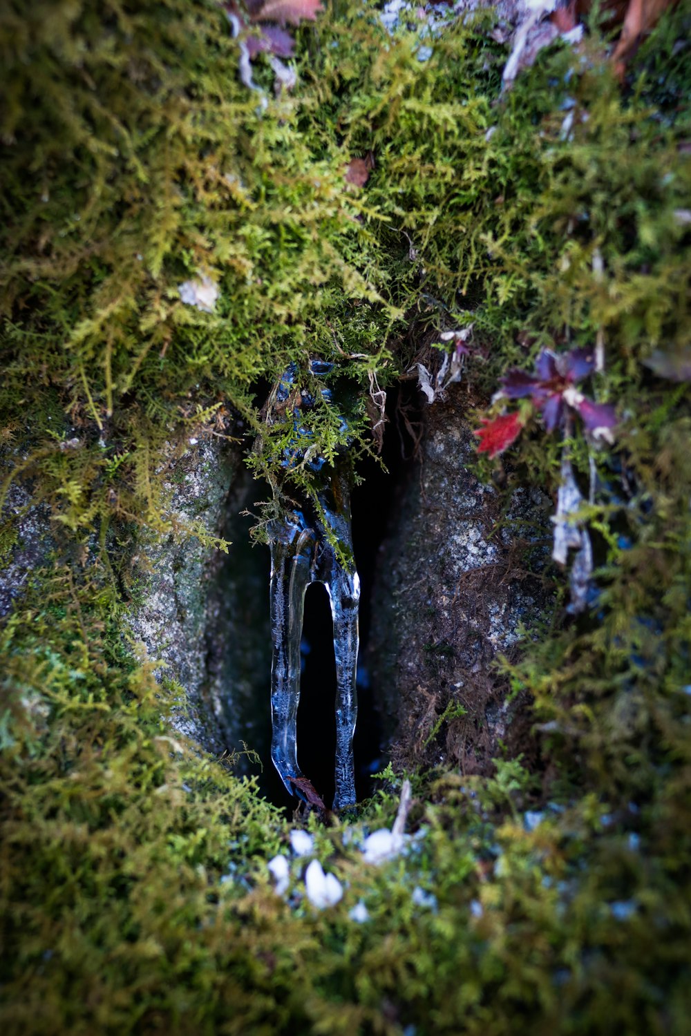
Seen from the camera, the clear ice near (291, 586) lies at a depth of 23.5 cm.
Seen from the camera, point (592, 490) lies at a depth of 17.7 cm.
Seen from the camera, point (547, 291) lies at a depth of 18.3 cm.
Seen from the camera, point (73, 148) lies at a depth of 16.7 cm.
